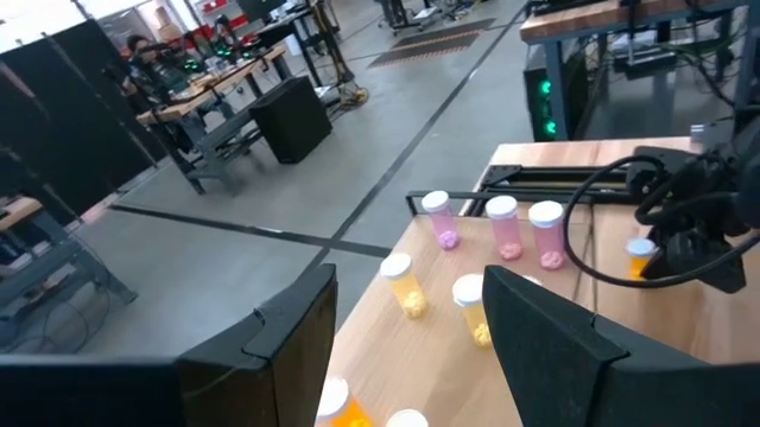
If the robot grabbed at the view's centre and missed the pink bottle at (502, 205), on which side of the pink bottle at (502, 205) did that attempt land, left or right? left
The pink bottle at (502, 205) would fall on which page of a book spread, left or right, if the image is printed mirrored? left
